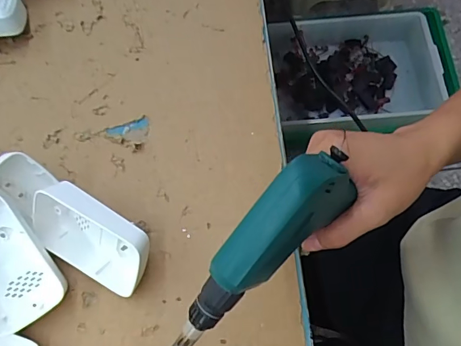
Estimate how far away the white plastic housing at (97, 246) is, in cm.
32.3
